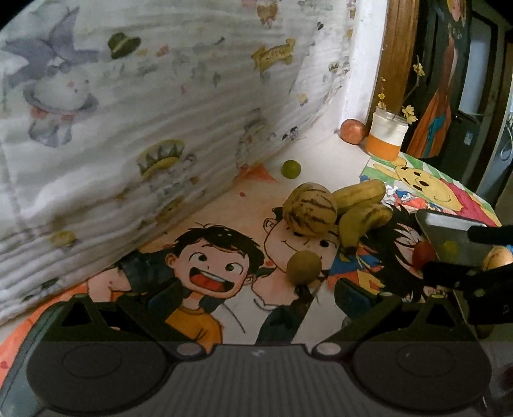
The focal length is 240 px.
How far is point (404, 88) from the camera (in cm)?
43.1
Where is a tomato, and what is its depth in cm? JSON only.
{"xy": [424, 254], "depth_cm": 20.2}
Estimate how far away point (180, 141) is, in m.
0.144
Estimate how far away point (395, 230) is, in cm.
26.2
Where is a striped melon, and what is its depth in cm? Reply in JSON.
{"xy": [310, 206], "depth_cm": 20.6}
